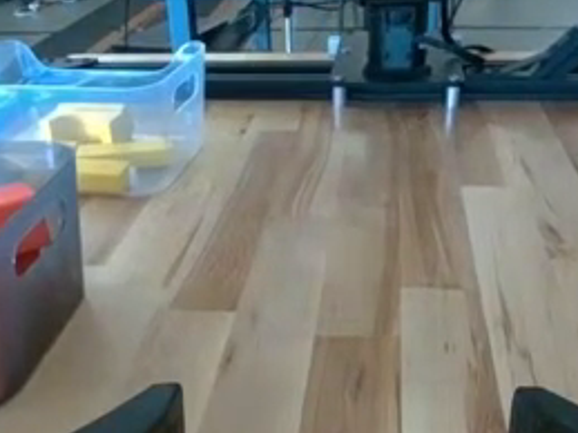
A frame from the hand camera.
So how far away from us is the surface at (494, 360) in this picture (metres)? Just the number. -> 0.339
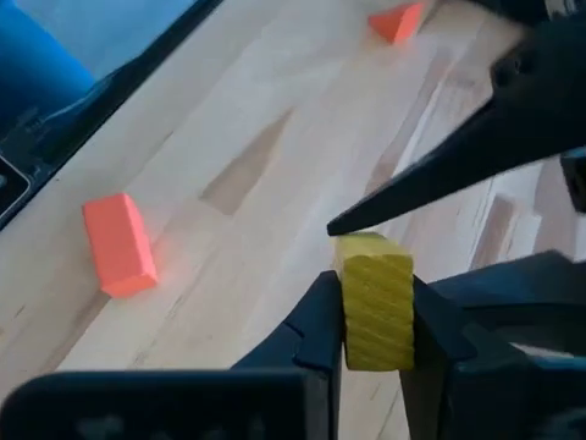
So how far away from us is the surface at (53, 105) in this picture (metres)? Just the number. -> 0.317
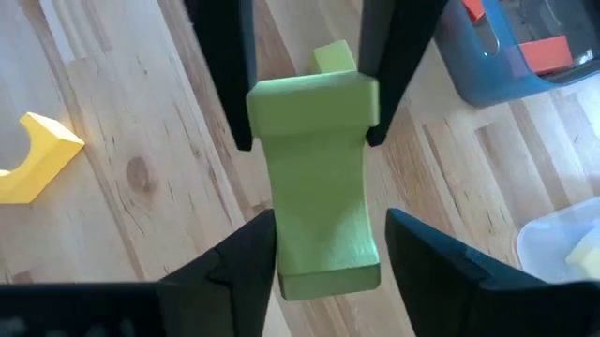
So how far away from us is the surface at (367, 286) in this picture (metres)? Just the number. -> 0.098
